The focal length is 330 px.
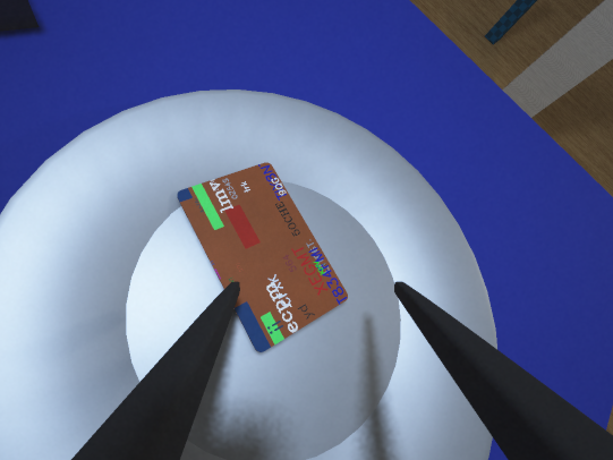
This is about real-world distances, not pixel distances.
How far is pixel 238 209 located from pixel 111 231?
0.189 feet

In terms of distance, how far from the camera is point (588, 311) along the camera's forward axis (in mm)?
235

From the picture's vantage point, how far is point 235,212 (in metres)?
0.17

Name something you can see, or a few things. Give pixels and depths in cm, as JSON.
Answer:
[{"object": "card", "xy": [263, 253], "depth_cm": 16.2}, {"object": "plate", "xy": [145, 277], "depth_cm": 14.3}]

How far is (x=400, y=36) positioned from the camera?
28.7 centimetres

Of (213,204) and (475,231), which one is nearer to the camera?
(213,204)

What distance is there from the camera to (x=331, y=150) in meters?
0.20

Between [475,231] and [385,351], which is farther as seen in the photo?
[475,231]

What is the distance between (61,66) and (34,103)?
0.091ft

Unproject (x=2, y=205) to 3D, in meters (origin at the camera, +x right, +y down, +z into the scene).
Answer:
(-0.131, -0.010, 0.138)

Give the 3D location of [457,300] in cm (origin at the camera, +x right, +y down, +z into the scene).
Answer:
(8.2, 3.9, 18.4)

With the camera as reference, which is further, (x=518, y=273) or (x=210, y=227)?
(x=518, y=273)

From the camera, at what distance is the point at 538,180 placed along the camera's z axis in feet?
0.90

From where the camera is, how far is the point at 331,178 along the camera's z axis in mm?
194

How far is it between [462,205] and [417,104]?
0.09 metres

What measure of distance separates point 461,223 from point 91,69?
0.24m

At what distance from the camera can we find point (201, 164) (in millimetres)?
168

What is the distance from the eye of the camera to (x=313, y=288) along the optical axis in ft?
0.54
